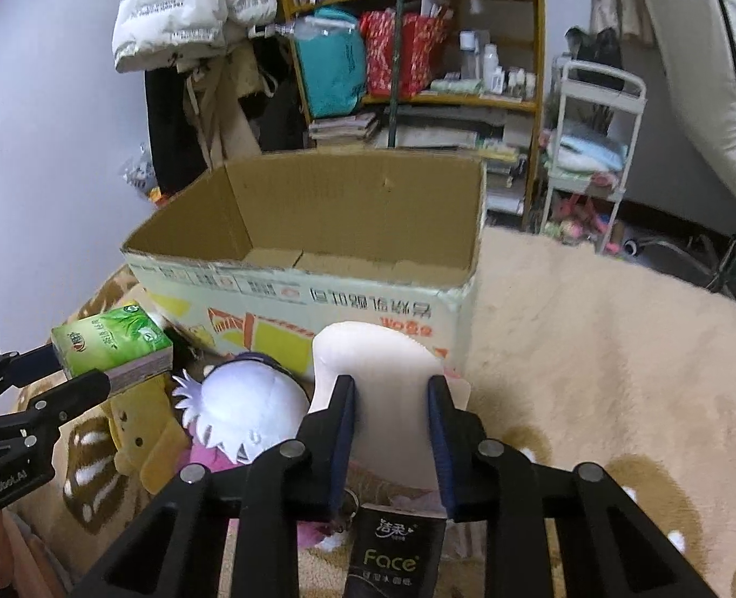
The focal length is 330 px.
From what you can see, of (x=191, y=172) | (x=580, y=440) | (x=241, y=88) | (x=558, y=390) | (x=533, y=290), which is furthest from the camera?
(x=191, y=172)

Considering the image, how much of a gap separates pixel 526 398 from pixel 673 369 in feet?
0.475

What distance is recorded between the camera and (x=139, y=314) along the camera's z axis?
0.187 metres

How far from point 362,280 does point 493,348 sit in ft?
0.475

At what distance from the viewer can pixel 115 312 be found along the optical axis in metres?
0.176

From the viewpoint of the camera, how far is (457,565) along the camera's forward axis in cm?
13.8

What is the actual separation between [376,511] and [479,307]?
7.11 inches

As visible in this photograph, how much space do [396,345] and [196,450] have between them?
0.141 metres

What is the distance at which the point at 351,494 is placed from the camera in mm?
175

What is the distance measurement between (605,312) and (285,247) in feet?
1.052

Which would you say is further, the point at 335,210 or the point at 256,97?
the point at 256,97

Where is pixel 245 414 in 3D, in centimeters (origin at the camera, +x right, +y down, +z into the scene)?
(-6.0, 5.6, 14.9)

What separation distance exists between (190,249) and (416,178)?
8.17 inches

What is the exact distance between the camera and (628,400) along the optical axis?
17.9 centimetres

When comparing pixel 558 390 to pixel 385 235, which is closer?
pixel 558 390

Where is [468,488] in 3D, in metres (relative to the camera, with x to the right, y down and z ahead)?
(0.022, 0.042, 0.063)

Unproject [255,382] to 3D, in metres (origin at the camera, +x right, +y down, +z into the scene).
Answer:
(-0.058, 0.043, 0.160)

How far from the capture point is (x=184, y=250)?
26.5cm

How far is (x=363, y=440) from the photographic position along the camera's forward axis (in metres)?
0.110

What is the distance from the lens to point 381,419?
11.0 cm

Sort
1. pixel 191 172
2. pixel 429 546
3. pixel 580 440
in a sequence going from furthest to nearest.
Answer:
pixel 191 172
pixel 580 440
pixel 429 546

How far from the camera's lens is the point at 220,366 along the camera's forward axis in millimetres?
168

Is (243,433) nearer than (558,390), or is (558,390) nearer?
(243,433)
